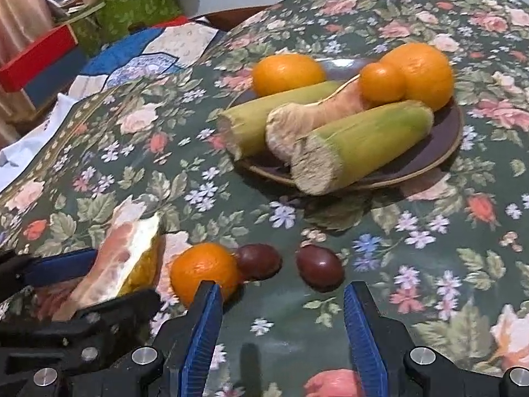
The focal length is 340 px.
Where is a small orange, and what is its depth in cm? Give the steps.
Location: (202, 262)
Edges: (169, 280), (237, 267)
Span in the image = √((237 - 169)² + (280 - 267)²) = 69 px
Physical span ≈ 3.7 cm
Depth = focal length · physical span / span in the image = 340 · 3.7 / 69 = 18.2 cm
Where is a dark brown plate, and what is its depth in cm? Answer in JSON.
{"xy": [445, 137], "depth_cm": 22.1}
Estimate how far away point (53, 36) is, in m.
0.827
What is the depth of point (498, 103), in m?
0.263
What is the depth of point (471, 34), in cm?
37.8
